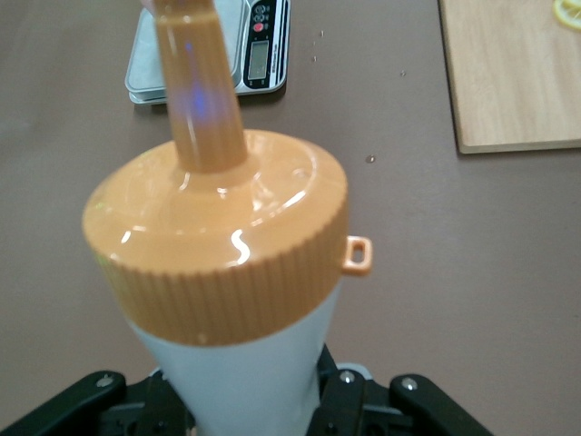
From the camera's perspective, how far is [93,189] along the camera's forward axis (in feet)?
1.424

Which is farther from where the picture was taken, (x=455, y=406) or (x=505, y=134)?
(x=505, y=134)

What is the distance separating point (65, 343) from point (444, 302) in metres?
0.392

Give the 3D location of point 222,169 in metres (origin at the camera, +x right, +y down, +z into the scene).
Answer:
(-0.015, -0.011, 0.077)

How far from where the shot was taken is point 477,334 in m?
0.300

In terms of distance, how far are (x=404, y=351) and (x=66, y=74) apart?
0.577 meters

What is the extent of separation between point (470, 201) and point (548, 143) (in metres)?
0.087

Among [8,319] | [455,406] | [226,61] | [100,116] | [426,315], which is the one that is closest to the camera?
[226,61]

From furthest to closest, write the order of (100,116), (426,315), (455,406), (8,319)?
(100,116)
(8,319)
(426,315)
(455,406)

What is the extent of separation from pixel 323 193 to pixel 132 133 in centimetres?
43.6

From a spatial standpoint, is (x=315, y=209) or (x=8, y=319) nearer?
(x=315, y=209)

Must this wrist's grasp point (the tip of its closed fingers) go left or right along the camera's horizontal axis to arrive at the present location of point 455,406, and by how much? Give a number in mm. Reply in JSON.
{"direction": "right", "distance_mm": 58}

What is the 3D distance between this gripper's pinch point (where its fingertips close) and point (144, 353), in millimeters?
250

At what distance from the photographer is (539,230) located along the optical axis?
0.315 meters

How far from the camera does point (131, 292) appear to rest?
0.067 m

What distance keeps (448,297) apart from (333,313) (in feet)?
0.341

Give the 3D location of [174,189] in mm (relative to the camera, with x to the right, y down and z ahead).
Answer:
(-26, -7, 77)

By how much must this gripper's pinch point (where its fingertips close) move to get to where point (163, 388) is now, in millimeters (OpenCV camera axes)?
(-29, -7, -56)

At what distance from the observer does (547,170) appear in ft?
1.083

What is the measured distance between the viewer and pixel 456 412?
9.8 centimetres

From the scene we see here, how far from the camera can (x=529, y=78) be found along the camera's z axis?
13.54 inches

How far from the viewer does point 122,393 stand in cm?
10.6

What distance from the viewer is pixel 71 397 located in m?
0.102

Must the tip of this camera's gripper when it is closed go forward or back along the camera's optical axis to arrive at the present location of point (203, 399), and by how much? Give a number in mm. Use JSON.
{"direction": "back", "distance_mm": 77}

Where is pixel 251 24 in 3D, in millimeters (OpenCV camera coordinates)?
(-51, -244, 439)

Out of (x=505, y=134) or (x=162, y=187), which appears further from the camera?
(x=505, y=134)

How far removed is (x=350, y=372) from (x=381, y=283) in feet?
0.720
